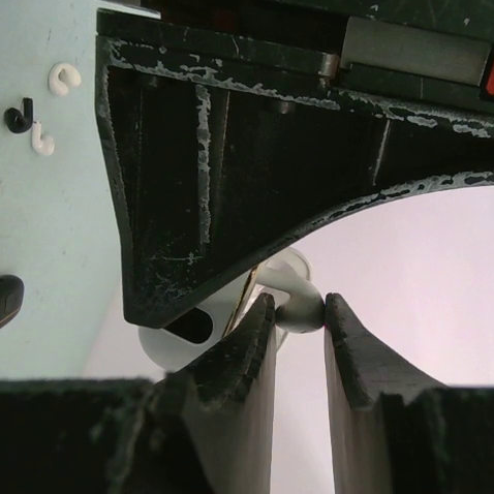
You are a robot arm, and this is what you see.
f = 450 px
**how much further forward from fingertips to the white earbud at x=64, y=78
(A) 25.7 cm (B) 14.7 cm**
(A) 25.7 cm

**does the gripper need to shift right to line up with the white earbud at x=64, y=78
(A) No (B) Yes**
(A) No

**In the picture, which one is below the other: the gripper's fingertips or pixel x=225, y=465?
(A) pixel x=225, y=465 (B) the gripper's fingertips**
(A) pixel x=225, y=465

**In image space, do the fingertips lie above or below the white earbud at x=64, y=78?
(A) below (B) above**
(A) below

